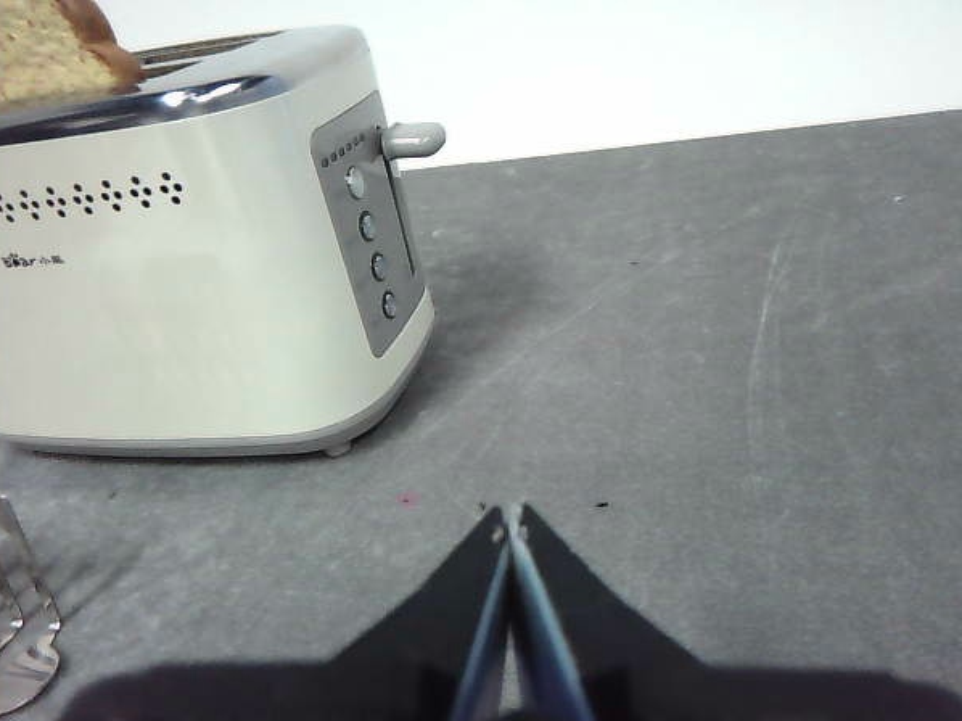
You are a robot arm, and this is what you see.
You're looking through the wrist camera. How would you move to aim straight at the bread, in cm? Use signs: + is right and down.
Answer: (-18.8, -9.3)
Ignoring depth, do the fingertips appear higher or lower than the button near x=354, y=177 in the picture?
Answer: lower
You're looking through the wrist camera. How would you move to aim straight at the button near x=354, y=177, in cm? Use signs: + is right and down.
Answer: (-7.2, -4.0)
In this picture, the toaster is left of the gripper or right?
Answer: left
